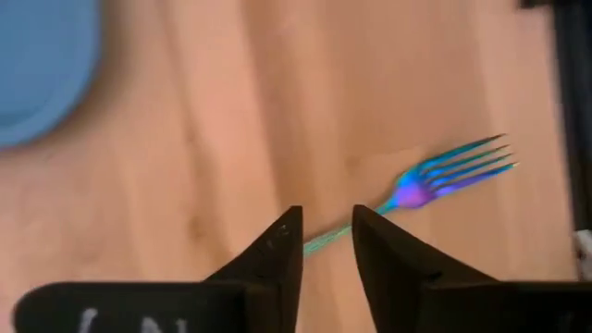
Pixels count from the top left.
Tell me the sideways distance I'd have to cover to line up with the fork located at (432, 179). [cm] 7.4 centimetres right
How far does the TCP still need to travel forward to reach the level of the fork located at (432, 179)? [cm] 7.7 centimetres
